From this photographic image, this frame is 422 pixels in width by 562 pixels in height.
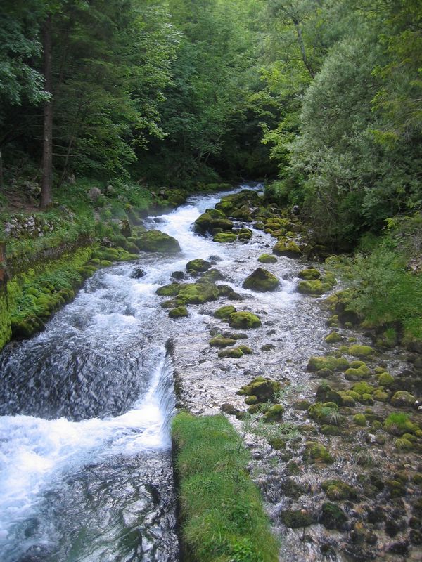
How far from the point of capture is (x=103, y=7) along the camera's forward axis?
14.3m

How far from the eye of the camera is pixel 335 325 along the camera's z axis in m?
11.4

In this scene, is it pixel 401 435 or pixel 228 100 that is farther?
pixel 228 100

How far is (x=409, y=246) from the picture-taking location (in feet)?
30.1

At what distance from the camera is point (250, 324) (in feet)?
37.0

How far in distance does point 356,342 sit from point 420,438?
382 centimetres

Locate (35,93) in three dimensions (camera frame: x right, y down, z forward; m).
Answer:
(-4.99, -5.33, 12.17)

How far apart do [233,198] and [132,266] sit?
39.5 feet

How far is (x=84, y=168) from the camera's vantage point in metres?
21.0

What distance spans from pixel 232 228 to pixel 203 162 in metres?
11.8

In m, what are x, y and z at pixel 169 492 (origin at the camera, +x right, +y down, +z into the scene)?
(-0.59, 3.01, 6.09)

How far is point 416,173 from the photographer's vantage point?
1046 centimetres

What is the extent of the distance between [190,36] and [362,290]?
85.3 feet

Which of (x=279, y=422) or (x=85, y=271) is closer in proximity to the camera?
(x=279, y=422)

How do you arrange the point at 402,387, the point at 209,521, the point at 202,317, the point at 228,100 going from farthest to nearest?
the point at 228,100, the point at 202,317, the point at 402,387, the point at 209,521

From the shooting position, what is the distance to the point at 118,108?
1653 centimetres

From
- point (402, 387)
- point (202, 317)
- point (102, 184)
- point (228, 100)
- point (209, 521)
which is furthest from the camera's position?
point (228, 100)

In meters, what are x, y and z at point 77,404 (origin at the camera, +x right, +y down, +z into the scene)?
(-2.61, 2.42, 8.38)

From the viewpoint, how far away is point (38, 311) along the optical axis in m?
11.1

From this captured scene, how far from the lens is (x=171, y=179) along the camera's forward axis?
28844 mm

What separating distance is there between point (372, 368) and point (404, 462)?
3.01 m

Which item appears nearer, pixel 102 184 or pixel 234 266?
pixel 234 266

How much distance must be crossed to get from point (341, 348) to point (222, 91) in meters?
24.2
